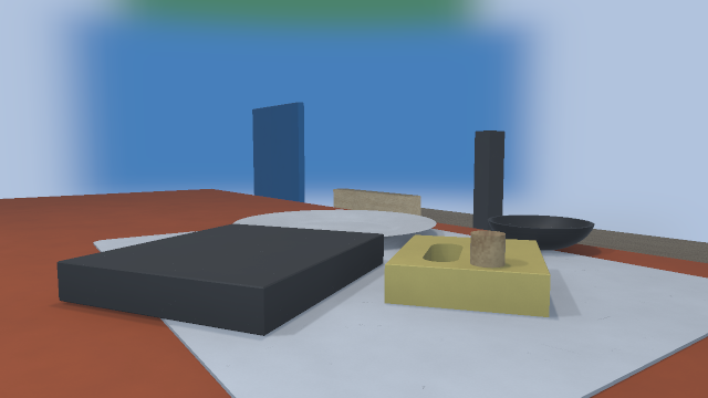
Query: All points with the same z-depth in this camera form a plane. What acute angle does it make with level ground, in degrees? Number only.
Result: 85
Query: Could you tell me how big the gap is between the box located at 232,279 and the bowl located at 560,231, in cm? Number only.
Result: 13.6
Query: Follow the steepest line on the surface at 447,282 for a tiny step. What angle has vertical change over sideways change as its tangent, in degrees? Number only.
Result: 90
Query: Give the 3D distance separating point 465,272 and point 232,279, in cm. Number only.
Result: 14.1
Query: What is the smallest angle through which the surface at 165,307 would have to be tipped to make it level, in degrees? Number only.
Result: 90
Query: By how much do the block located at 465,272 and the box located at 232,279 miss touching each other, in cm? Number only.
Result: 2.6
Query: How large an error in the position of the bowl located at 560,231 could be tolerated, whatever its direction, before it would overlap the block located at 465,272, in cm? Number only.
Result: 6.9
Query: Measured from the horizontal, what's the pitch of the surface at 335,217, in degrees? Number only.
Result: 10
